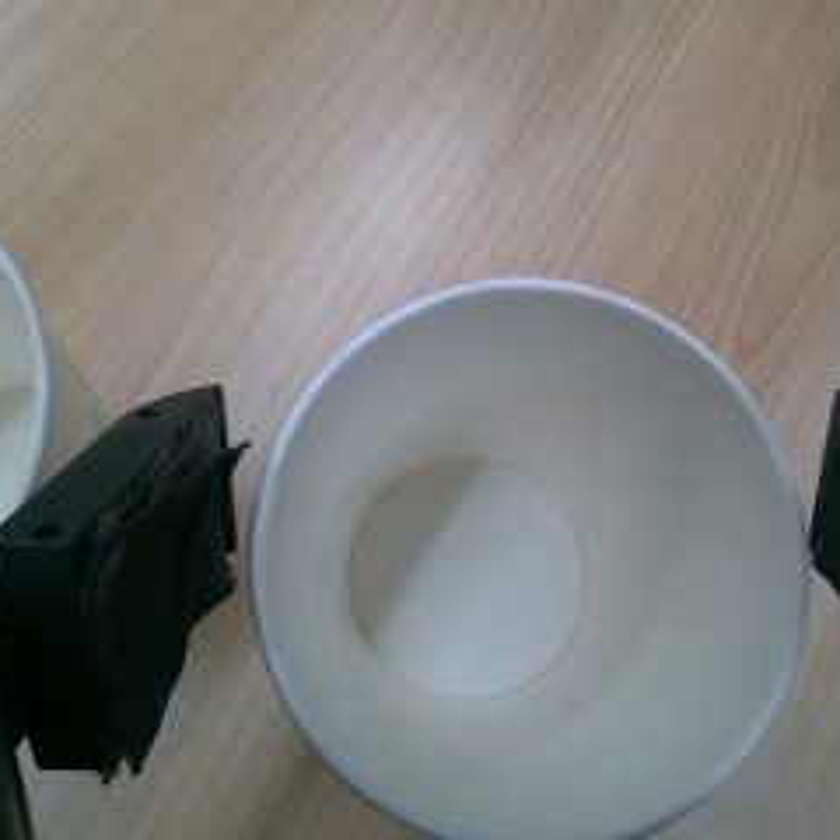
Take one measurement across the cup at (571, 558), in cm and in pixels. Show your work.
Physical size ≈ 6.5 cm
Edge pixels: (253, 558), (806, 558)
Apparent size = 806 − 253 = 553 px
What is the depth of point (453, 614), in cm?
16.6
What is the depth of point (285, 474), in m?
0.090
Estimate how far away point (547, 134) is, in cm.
20.4
